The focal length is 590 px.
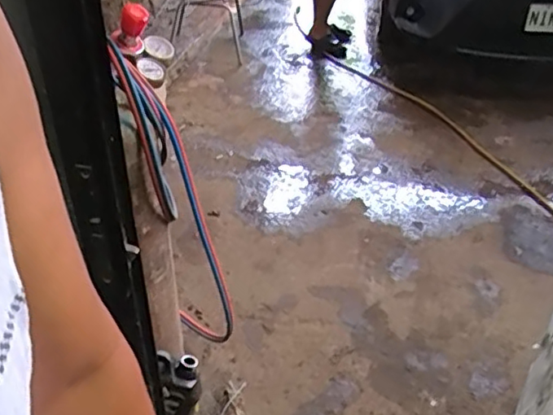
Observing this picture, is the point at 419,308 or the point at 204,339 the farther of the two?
the point at 419,308

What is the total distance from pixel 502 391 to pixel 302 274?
2.479 feet

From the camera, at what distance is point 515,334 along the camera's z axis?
190.7 cm

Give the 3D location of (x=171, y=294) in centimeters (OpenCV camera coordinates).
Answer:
(-27.3, 22.7, 152.6)

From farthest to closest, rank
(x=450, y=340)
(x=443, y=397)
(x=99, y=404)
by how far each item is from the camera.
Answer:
(x=450, y=340)
(x=443, y=397)
(x=99, y=404)

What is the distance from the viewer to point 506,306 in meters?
2.116

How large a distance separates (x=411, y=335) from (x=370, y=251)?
431 millimetres

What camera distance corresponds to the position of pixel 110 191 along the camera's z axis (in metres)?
0.668

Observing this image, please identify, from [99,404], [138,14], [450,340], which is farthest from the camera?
[450,340]

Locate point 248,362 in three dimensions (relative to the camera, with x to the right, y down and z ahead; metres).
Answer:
(-0.085, 0.476, 1.806)

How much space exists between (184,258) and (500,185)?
1437mm

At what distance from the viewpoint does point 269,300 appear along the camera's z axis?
202.3cm

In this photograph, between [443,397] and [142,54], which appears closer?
[142,54]

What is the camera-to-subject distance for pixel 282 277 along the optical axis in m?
2.109

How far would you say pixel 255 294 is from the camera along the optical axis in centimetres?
203.6

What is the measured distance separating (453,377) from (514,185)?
1.126 metres

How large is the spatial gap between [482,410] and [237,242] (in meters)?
1.039

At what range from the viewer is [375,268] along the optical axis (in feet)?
7.108

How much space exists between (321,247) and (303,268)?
14.2 cm

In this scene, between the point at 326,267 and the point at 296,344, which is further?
the point at 326,267

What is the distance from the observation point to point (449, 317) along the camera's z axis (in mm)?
2013

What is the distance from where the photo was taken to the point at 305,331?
192.2cm

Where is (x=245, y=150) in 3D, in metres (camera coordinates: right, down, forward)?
(-0.145, -0.266, 2.752)
